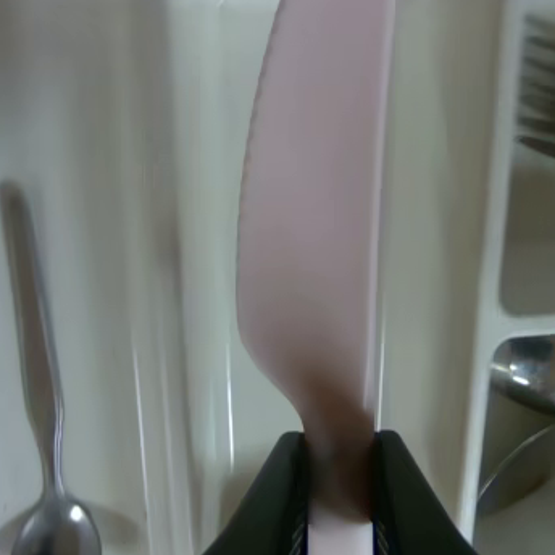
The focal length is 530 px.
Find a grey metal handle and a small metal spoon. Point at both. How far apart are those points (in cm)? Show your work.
Grey metal handle: at (44, 404), depth ~ 16.9 cm
Small metal spoon: at (58, 538), depth ~ 17.5 cm
Difference in the image plane ~ 4.7 cm
Depth difference = 17.5 - 16.9 = 0.6 cm
Total distance = sqrt(difference in the image plane**2 + depth difference**2) = sqrt(4.7**2 + 0.6**2) = 4.7 cm
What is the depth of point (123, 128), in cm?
15.6
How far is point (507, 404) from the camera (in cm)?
20.3
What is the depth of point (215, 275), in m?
0.17
